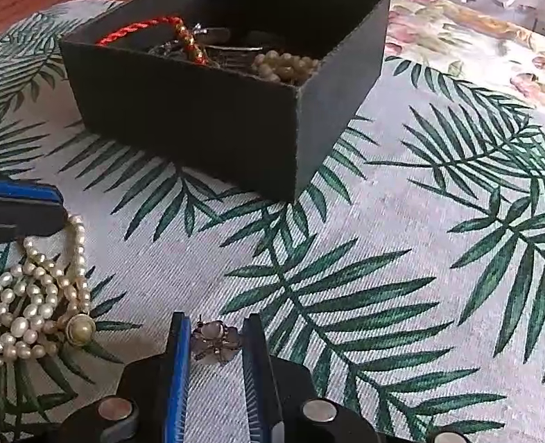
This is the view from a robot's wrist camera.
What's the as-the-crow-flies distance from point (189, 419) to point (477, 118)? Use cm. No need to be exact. 21 centimetres.
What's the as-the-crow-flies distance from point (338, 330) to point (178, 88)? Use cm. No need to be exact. 11 centimetres.
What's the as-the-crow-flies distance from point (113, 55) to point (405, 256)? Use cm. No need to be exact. 14 centimetres.
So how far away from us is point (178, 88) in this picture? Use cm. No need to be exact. 16 centimetres.
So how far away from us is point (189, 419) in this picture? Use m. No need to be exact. 0.12 metres.
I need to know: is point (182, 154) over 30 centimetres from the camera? No.
